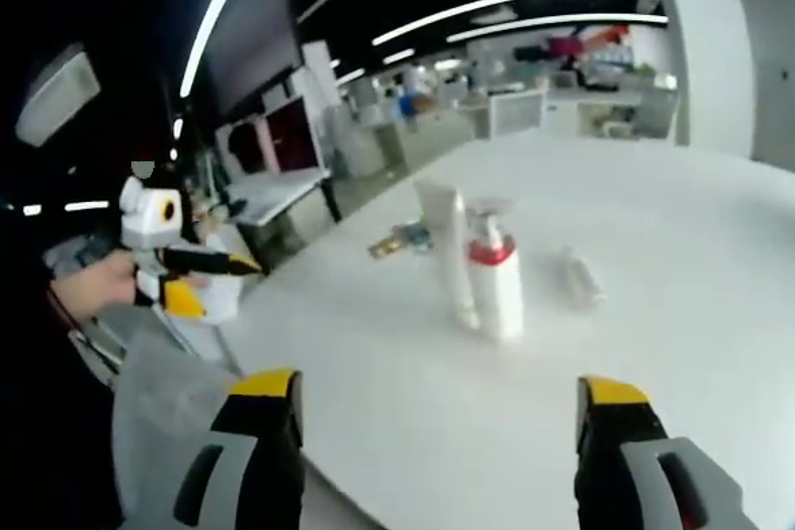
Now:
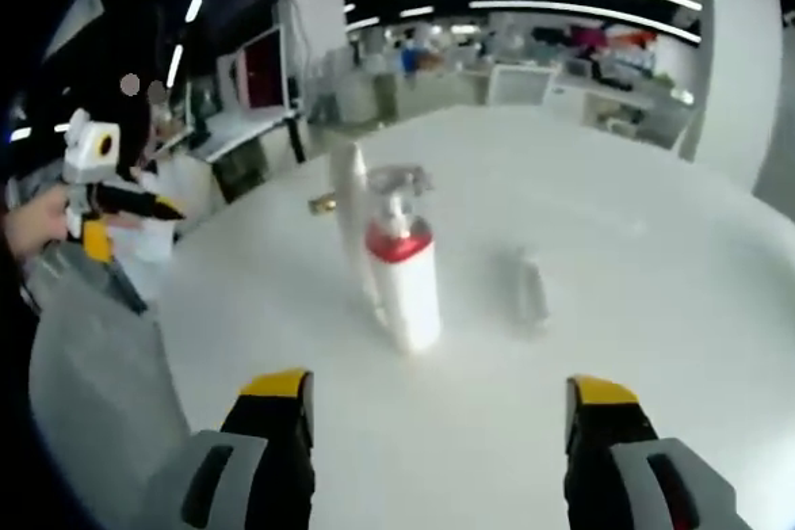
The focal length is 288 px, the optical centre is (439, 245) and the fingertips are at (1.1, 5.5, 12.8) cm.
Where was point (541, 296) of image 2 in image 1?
[590, 279]
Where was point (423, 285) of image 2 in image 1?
[511, 285]
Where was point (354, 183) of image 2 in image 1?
[454, 214]
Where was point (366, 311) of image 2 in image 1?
[452, 319]
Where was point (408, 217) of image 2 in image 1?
[500, 232]
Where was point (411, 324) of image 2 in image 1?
[503, 319]
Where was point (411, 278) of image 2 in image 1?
[503, 281]
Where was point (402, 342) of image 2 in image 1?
[496, 335]
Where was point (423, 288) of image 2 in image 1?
[511, 288]
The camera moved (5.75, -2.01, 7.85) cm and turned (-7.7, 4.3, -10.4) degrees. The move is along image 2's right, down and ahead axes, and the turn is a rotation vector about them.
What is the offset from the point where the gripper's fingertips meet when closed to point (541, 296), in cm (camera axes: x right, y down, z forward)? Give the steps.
Match in image 1: (590, 279)
Lens distortion: too large to triangulate
Estimated depth ≈ 28.7 cm
Right of the camera ≈ 10.7 cm
Down from the camera ≈ 5.3 cm
From the fingertips = (right, down, depth) - fingertips = (10.7, 5.3, 28.7) - (1.1, 5.5, 12.8) = (9.6, -0.2, 15.9) cm
Between the fingers? no
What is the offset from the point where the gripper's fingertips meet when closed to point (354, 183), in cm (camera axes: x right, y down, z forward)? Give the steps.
Match in image 1: (454, 214)
Lens distortion: small
With the camera's turn undone = (454, 214) rotated by (7.7, -4.3, 10.4) degrees = (442, 176)
Disparity in x = 442 - 354 = 88 px
Pixels from centre = 442 - 439 = 3 px
Depth = (focal length · move right - pixels from centre · move ahead) / disparity = (288 · 5.75 - 3 · 7.85) / 88 = (1656 - 23.55) / 88 = 1632.45 / 88 = 18.6 cm
Right of the camera ≈ -5.8 cm
Down from the camera ≈ -4.2 cm
From the fingertips = (right, down, depth) - fingertips = (-5.8, -4.2, 18.6) - (1.1, 5.5, 12.8) = (-6.9, -9.7, 5.8) cm
Between the fingers? no
